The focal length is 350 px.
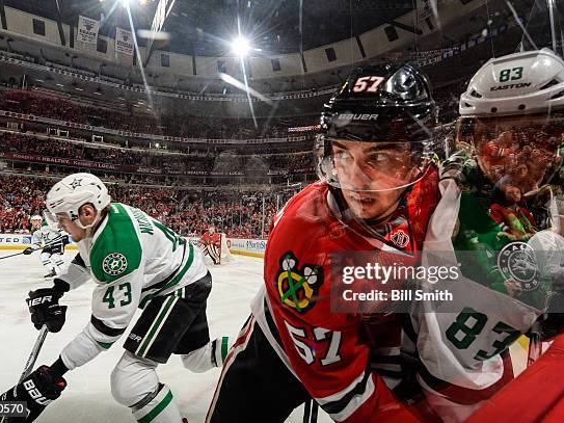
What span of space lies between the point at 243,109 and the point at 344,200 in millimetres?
1084

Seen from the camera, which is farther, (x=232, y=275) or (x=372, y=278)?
(x=232, y=275)

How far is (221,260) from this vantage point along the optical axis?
4.50 metres

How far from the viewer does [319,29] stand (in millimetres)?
1037

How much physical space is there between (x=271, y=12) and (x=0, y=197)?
3.08 m

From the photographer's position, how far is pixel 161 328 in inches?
49.2

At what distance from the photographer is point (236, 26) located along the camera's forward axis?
1.44m

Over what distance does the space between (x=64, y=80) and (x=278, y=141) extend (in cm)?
266

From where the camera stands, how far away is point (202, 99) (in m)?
1.75

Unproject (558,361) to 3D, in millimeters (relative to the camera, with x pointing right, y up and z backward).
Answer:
(387, -210, -505)

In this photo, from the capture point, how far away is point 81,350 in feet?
3.58

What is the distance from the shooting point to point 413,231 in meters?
0.54

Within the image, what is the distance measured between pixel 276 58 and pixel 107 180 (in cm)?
104

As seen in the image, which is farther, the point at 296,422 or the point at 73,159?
the point at 73,159

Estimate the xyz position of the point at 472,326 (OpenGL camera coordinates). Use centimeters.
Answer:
(27, -17, -52)

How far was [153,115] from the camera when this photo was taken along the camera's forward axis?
1891mm

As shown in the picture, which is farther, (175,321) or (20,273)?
(20,273)

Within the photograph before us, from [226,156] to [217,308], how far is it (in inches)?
53.0

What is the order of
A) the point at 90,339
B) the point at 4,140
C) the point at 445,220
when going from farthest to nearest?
1. the point at 4,140
2. the point at 90,339
3. the point at 445,220

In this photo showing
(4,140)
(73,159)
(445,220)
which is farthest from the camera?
(4,140)

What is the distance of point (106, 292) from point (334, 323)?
2.83ft

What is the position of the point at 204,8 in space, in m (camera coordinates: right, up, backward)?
(-0.35, 0.91, -1.57)

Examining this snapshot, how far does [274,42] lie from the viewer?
1287mm
